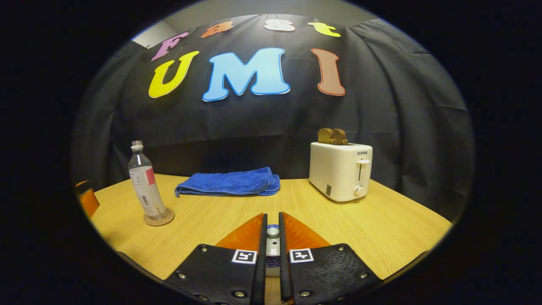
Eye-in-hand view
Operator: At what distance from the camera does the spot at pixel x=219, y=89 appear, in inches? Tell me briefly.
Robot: The z-distance from the camera to the spot at pixel x=219, y=89 is 18.6in.
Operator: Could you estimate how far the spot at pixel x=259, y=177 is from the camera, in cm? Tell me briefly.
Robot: In camera coordinates, the spot at pixel x=259, y=177 has a depth of 45.5cm.
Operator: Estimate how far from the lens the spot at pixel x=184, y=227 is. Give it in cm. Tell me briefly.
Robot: The spot at pixel x=184, y=227 sits 20.6cm from the camera.
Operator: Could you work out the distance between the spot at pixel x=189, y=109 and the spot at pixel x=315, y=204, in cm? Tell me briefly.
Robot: The estimated distance from the spot at pixel x=315, y=204 to the spot at pixel x=189, y=109 is 61.8cm.
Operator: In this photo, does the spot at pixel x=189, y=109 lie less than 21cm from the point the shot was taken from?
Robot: Nope
